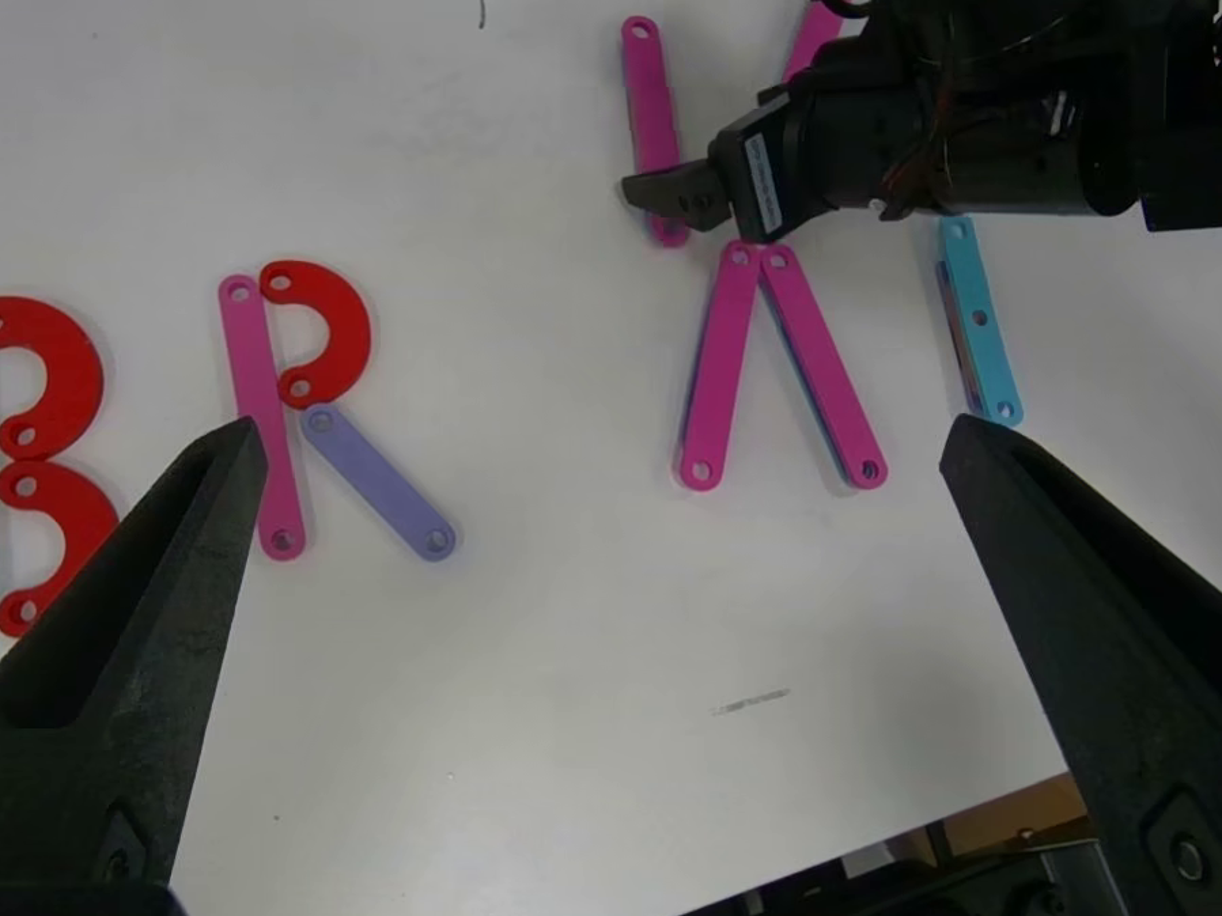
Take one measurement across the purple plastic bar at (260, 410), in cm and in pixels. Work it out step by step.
Actual size ≈ 13.1 cm
Endpoints: (237, 274), (286, 560)
Apparent size = √((286 − 237)² + (560 − 274)²) = 290 px
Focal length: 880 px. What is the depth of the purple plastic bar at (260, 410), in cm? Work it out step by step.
Distance = focal length × actual size ÷ apparent size = 880 × 13.1 ÷ 290 = 39.8 cm
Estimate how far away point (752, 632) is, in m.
0.401
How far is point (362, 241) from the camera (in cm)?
41.1
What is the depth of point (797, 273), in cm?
44.1
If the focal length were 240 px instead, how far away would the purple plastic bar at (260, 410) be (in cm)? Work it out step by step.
Distance = focal length × actual size ÷ apparent size = 240 × 13.1 ÷ 290 = 10.8 cm
